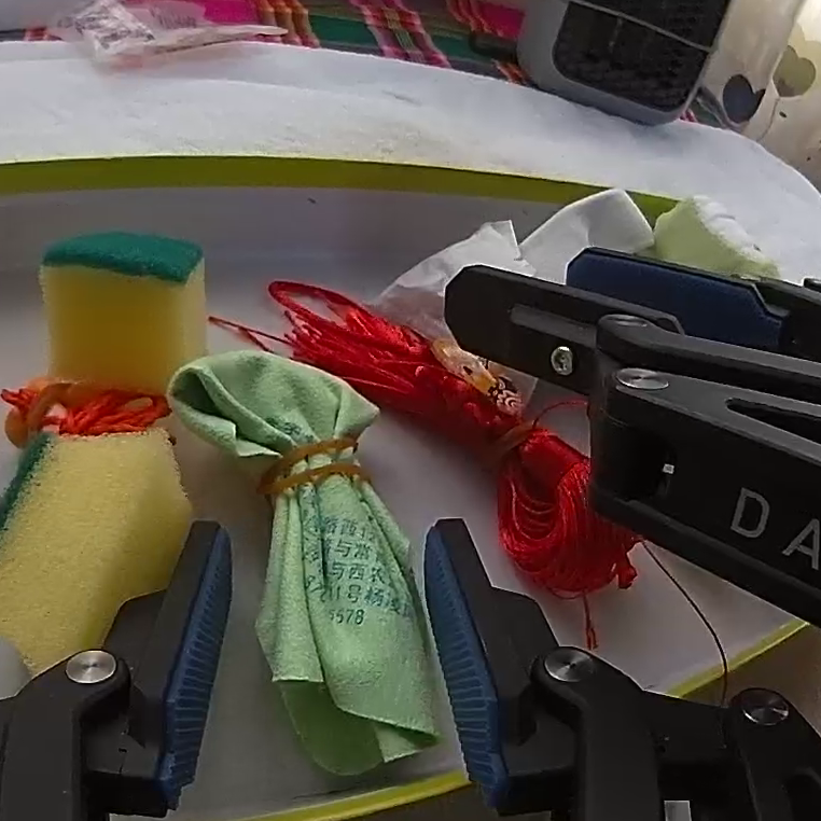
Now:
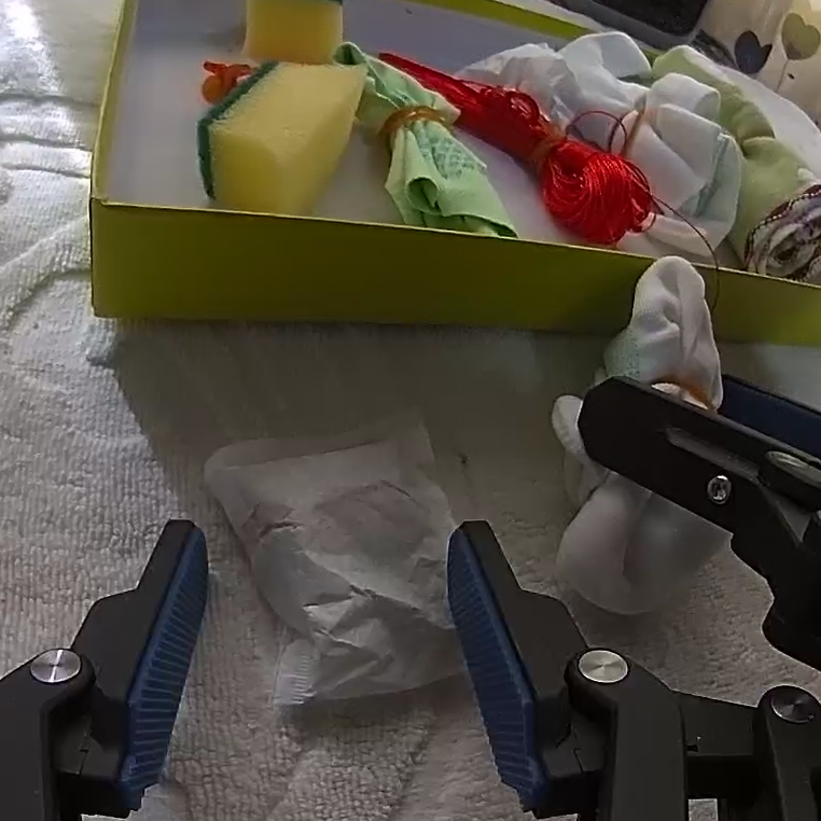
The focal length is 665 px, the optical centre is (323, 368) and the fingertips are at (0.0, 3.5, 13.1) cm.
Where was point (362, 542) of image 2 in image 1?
out of view
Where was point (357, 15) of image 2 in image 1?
[245, 216]
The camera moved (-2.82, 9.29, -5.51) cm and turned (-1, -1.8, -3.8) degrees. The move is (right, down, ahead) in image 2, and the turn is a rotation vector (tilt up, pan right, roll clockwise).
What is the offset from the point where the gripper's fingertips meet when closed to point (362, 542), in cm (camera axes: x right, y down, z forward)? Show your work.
Same point in image 1: out of view, so can't triangulate
Depth by eye ≈ 12.3 cm
Right of the camera = (x − centre x) × depth / focal length = (362 − 323) × 12.3 / 665 = 0.7 cm
Down from the camera = (y − centre y) × depth / focal length = (542 − 368) × 12.3 / 665 = 3.2 cm
Offset = (right, down, depth) − fingertips = (0.7, 3.2, 12.3) − (0.0, 3.5, 13.1) = (0.7, -0.3, -0.8) cm
If I closed now, would that point be between the fingertips? yes
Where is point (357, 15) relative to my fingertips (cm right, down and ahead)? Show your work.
Same point in image 1: (245, 216)
Lens distortion: too large to triangulate
Depth by eye ≈ 23.3 cm
Right of the camera ≈ 1.3 cm
Down from the camera ≈ -13.8 cm
Offset = (right, down, depth) − fingertips = (1.3, -13.8, 23.3) − (0.0, 3.5, 13.1) = (1.3, -17.3, 10.2) cm
If I closed now, would that point be between the fingertips? no
